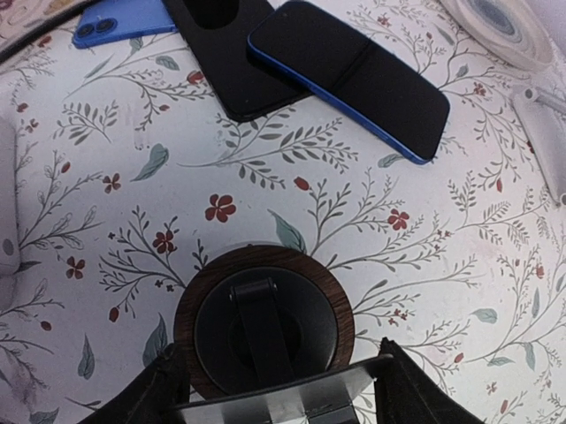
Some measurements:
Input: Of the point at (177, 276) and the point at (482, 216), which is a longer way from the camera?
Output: the point at (482, 216)
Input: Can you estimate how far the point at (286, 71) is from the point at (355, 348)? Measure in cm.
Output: 16.8 cm
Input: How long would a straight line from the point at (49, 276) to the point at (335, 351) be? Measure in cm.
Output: 16.7 cm
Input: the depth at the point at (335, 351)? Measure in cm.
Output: 13.8 cm
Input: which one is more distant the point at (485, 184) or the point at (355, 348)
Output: the point at (485, 184)
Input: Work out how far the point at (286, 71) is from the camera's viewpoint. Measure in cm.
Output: 17.6 cm
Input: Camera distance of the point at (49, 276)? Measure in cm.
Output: 13.9 cm
